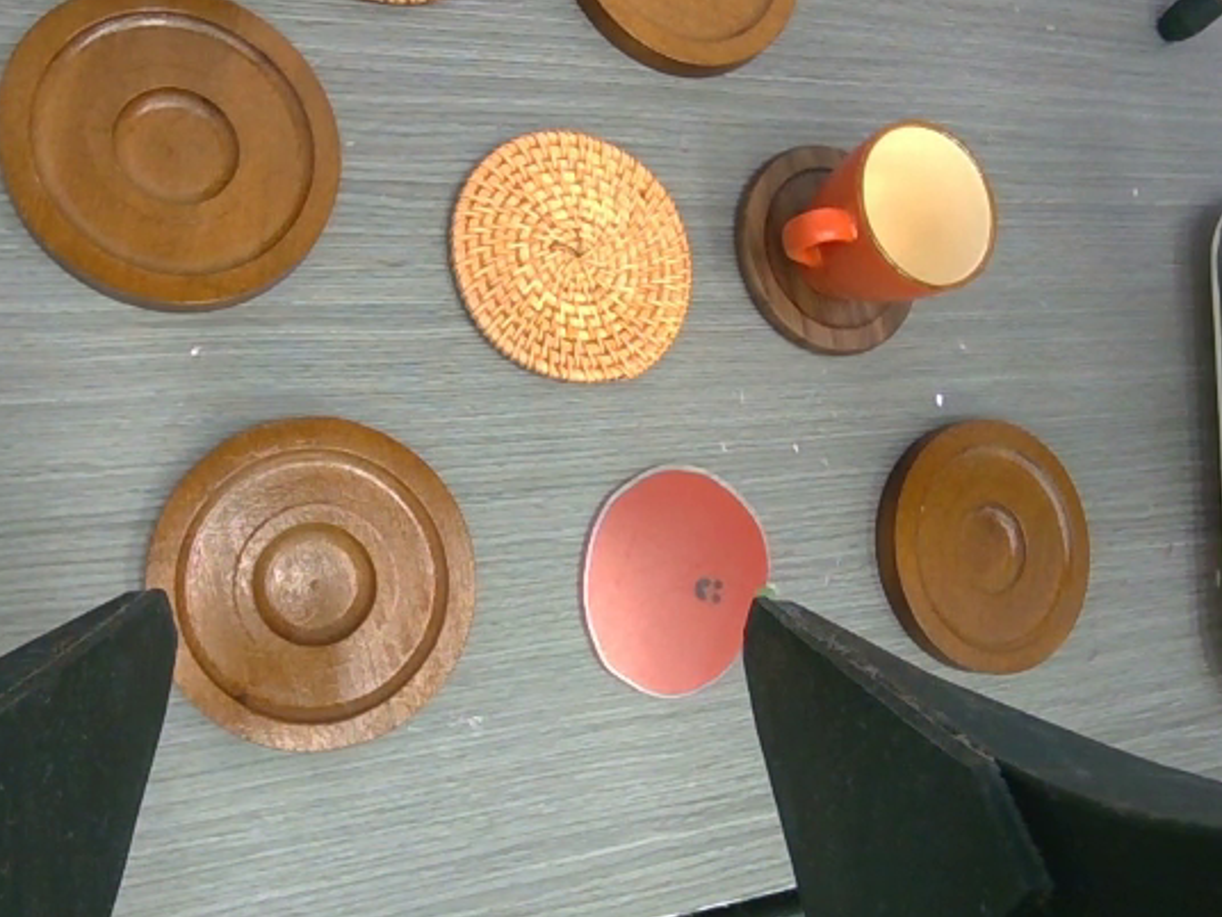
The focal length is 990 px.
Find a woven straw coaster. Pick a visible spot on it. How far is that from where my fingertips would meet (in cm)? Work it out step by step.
Where the fingertips would meet: at (452, 611), depth: about 14.9 cm
Woven straw coaster: at (571, 242), depth: about 37.0 cm
Forward = object depth - fingertip depth = 37.0 - 14.9 = 22.1 cm
Right of the fingertips: about 4.0 cm
Down from the fingertips: about -11.1 cm
Total distance = sqrt(forward^2 + right^2 + down^2) = sqrt(22.1^2 + 4.0^2 + (-11.1)^2) = 25.1 cm
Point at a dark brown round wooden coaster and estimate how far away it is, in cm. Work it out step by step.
Position in the image: (169, 133)
Opposite edges: (41, 20), (290, 270)
Size in pixels = sqrt((290 - 41)^2 + (270 - 20)^2) = 353 px
True size: about 10.9 cm
Distance = focal length * true size / size in pixels = 990 * 10.9 / 353 = 30.6 cm
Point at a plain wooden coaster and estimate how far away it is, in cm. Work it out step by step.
Position in the image: (981, 512)
Opposite edges: (984, 420), (984, 671)
Size in pixels = 671 - 420 = 251 px
True size: about 10.7 cm
Distance = focal length * true size / size in pixels = 990 * 10.7 / 251 = 42.2 cm
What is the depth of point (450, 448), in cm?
35.4
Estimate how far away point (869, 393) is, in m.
0.418
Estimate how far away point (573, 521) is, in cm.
36.7
